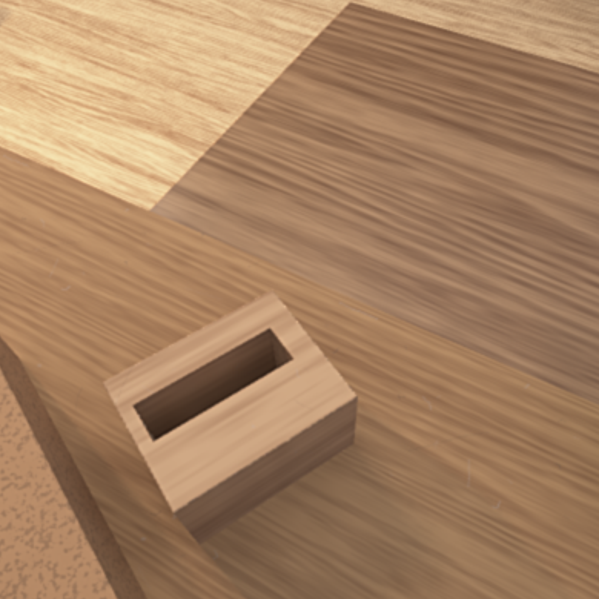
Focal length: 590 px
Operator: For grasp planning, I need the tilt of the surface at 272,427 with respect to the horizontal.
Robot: 0°
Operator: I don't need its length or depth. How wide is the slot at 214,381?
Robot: 2.2 cm
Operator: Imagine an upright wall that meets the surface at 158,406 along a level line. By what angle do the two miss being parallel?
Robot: 0°
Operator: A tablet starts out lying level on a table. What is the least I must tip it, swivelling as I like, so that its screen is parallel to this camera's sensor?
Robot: 36°
